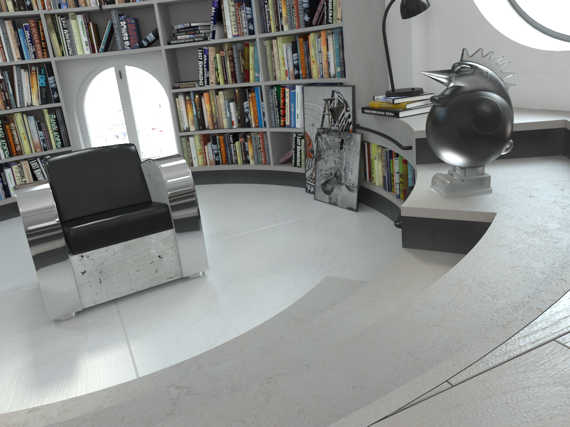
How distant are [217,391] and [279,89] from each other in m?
3.26

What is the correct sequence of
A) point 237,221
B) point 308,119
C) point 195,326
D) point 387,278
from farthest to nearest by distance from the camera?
1. point 308,119
2. point 237,221
3. point 195,326
4. point 387,278

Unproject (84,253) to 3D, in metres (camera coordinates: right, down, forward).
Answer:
(-0.96, 0.26, 2.37)

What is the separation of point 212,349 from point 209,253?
133 centimetres

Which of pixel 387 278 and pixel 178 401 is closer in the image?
pixel 178 401

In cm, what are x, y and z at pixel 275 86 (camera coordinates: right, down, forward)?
(-8, -94, 414)

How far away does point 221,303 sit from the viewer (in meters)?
2.40

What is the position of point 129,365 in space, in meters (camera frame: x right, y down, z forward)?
(-0.63, 0.67, 1.99)

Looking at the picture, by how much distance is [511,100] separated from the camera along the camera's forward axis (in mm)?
2825

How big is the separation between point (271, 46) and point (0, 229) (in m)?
2.64

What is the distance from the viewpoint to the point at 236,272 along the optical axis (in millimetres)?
2719

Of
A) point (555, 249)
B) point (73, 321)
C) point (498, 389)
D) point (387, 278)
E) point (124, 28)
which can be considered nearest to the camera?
point (498, 389)

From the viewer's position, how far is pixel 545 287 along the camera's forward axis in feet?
4.01

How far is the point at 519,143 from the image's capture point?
2.39 metres

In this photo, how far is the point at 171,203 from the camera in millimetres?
2536

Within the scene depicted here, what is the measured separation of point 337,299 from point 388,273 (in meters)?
0.30

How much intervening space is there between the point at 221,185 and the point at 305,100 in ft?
3.98

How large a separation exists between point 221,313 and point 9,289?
4.53ft

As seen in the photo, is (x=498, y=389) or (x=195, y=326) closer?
(x=498, y=389)

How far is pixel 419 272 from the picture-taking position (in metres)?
1.74

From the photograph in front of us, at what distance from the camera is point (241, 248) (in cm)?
304

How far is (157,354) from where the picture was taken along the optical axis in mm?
2039

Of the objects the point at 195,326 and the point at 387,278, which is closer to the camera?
the point at 387,278
